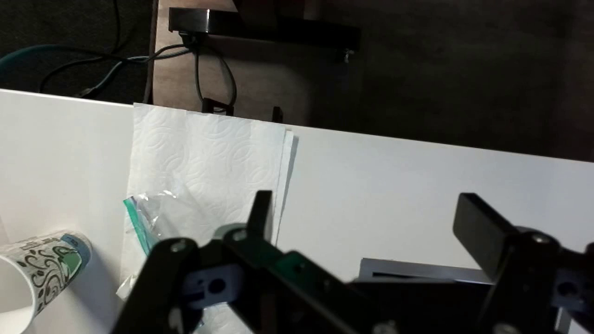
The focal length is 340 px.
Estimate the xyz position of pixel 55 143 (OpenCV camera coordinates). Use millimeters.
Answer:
(-291, -30, 406)

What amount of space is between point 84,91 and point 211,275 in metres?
1.389

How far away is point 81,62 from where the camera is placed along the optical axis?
1220 millimetres

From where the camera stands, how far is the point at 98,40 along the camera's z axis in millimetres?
1215

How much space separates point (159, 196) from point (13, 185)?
0.576 ft

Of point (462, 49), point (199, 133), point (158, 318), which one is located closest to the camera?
point (158, 318)

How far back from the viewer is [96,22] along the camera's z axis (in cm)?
120.8

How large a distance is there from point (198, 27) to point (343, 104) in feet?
1.760

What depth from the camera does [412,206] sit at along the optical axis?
16.69 inches

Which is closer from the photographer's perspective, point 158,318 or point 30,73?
point 158,318

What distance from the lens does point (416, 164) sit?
418mm

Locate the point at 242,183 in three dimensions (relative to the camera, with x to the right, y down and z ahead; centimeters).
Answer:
(-7.0, 1.9, 41.6)

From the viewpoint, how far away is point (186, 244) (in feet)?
0.354

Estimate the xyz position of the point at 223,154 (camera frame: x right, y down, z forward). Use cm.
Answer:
(-9.2, -1.6, 41.2)

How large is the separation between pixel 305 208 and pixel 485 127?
104.9cm

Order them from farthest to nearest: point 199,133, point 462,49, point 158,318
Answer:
point 462,49 → point 199,133 → point 158,318

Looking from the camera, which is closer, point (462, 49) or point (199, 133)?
point (199, 133)

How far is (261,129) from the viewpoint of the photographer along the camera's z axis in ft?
1.342

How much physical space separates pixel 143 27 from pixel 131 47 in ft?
0.268

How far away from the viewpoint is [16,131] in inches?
15.92

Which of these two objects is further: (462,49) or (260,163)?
(462,49)

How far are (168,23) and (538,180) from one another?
1.175 m

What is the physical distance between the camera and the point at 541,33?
1182 mm
